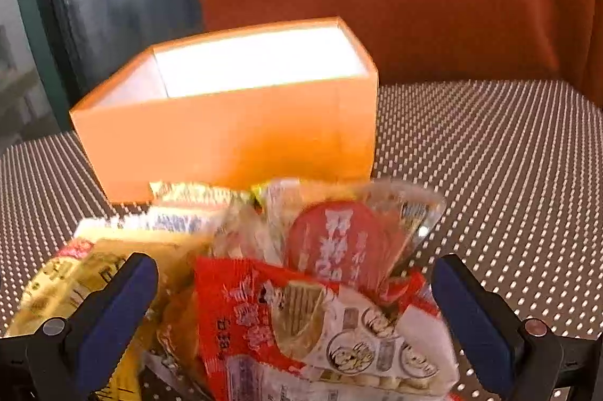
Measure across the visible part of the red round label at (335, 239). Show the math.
Actual size ≈ 6.7 cm
Opposite edges: (290, 229), (385, 250)
Size in the image = √((385 − 290)² + (250 − 229)²) = 97 px
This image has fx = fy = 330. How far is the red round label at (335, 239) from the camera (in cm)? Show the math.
Distance = focal length × actual size / size in the image = 330 × 6.7 / 97 = 22.8 cm
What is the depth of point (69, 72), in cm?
63.9
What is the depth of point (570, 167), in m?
0.31
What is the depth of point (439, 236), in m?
0.27
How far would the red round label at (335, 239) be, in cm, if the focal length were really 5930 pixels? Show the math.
Distance = focal length × actual size / size in the image = 5930 × 6.7 / 97 = 409.6 cm
